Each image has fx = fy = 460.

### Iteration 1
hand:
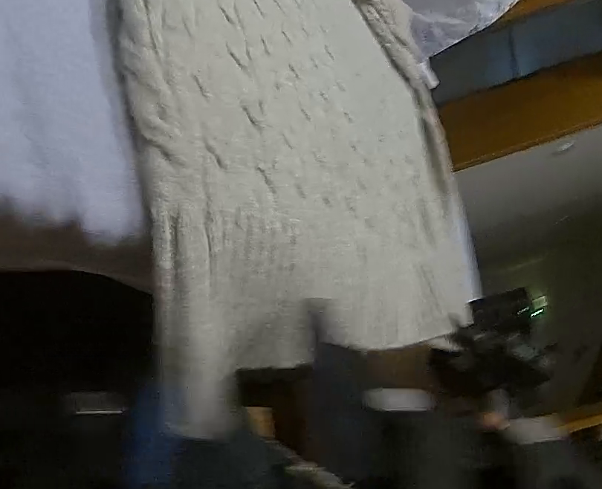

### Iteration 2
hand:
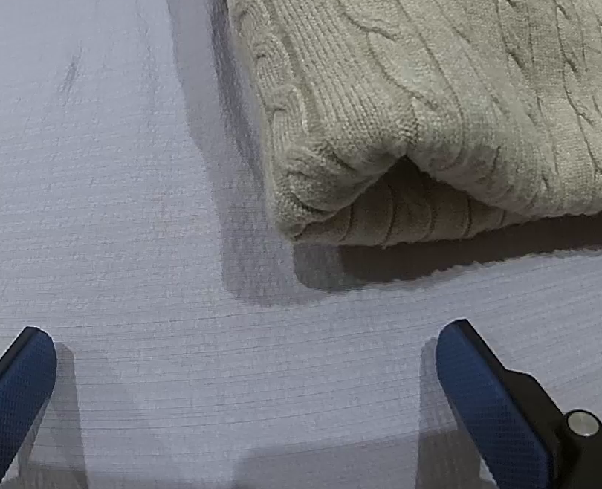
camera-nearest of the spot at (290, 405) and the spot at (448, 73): the spot at (448, 73)
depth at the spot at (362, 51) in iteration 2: 0.1 meters
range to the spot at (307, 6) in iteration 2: 0.1 meters
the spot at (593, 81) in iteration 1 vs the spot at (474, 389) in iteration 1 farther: the spot at (593, 81) in iteration 1
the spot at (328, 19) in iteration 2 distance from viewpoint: 0.1 meters
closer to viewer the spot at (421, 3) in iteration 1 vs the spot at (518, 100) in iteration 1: the spot at (421, 3) in iteration 1
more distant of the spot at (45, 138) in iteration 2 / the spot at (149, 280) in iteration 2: the spot at (45, 138) in iteration 2
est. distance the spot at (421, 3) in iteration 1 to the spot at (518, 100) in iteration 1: 1.5 meters
